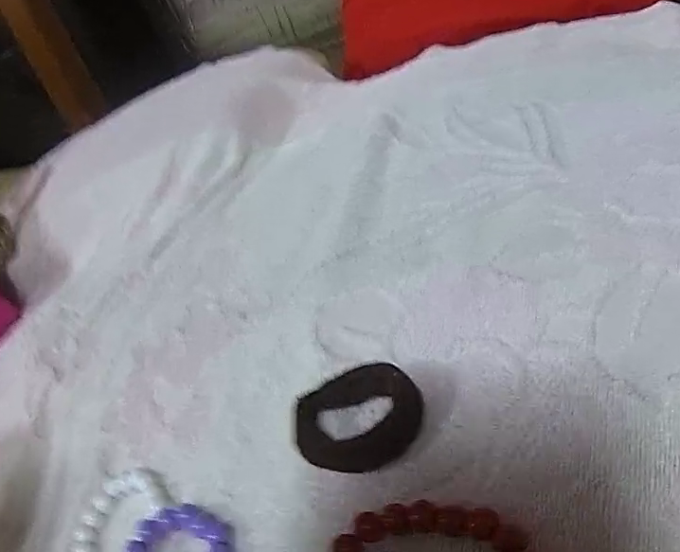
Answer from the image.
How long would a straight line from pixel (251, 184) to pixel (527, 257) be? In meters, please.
Estimated: 0.297 m.
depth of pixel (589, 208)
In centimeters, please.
Maybe 23.5 cm.
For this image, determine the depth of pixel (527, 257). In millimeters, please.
Around 226 mm.
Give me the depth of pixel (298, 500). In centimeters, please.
Maybe 18.8 cm.
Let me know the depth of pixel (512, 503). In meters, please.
Its depth is about 0.150 m.
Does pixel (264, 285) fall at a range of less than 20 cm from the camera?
No
